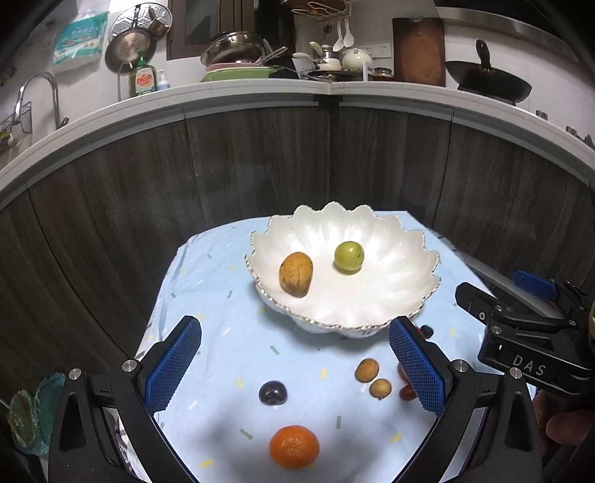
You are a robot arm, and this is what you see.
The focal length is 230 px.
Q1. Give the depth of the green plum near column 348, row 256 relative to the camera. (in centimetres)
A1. 34.4 cm

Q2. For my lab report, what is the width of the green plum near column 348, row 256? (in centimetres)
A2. 4.8 cm

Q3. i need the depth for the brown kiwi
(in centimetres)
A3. 32.2 cm

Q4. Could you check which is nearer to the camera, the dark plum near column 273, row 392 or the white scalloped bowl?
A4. The dark plum

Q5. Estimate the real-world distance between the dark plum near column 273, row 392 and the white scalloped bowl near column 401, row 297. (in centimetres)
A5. 22.0 cm

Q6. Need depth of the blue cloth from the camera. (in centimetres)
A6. 27.9 cm

